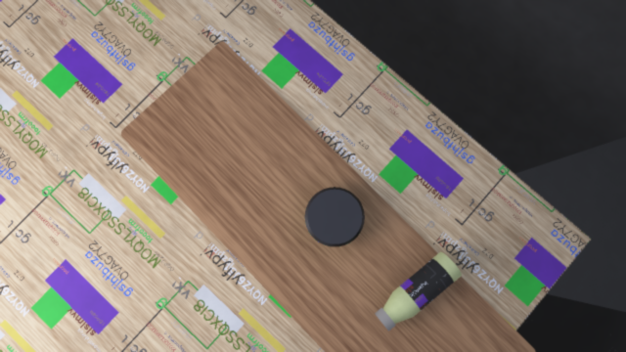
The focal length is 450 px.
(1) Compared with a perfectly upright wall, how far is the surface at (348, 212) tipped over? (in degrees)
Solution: 90 degrees.
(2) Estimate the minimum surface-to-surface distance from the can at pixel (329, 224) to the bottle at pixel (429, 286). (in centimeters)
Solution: 9.0cm.
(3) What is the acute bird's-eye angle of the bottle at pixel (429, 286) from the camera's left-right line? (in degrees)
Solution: 39 degrees.
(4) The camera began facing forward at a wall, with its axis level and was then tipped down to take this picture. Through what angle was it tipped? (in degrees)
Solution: 82 degrees.
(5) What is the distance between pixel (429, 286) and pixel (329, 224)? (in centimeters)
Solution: 16.1cm.
